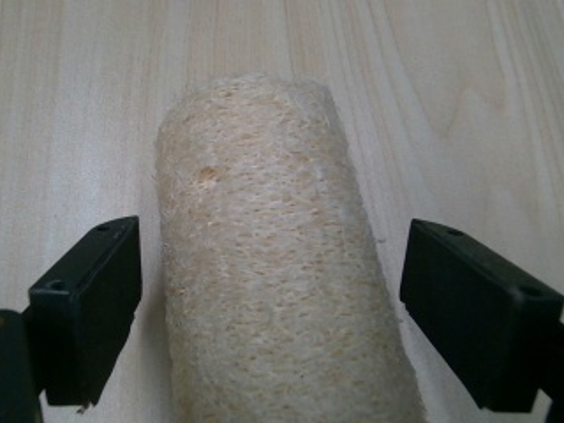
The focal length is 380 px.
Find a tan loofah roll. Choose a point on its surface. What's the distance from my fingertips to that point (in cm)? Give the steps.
Where the fingertips would meet: at (264, 233), depth ≈ 11.2 cm
Tan loofah roll: at (275, 265), depth ≈ 6.7 cm
Forward = object depth − fingertip depth = 6.7 − 11.2 = -4.5 cm
Right of the fingertips ≈ -0.1 cm
Down from the fingertips ≈ 0.3 cm
Distance = √(forward² + right² + down²) = √((-4.5)² + (-0.1)² + 0.3²) = 4.5 cm
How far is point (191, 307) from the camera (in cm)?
7.3
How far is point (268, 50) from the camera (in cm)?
13.6
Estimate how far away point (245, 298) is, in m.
0.067
